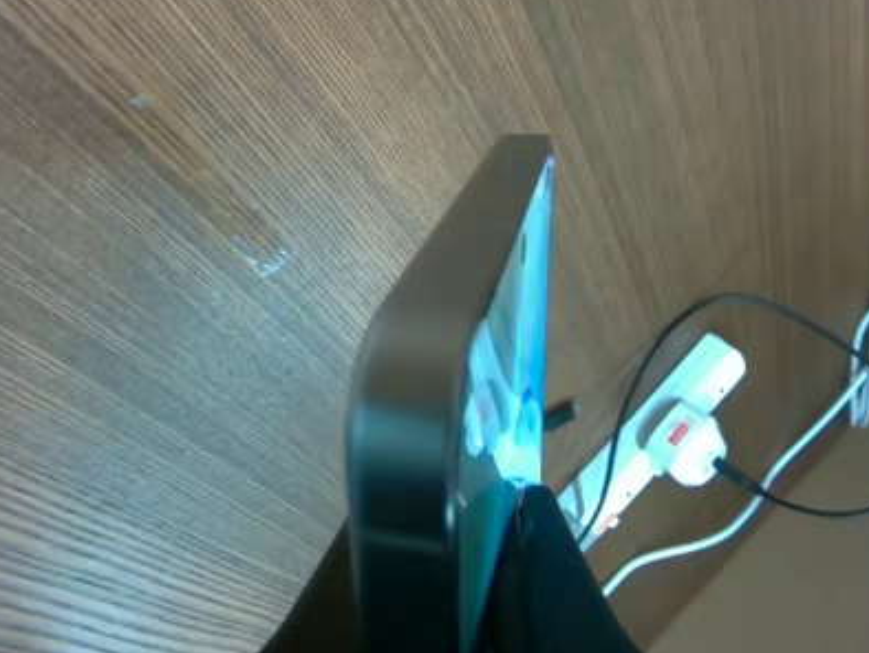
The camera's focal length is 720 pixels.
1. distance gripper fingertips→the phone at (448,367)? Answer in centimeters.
4.6cm
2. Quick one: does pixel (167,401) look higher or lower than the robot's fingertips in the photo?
higher
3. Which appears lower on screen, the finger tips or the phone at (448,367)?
the finger tips
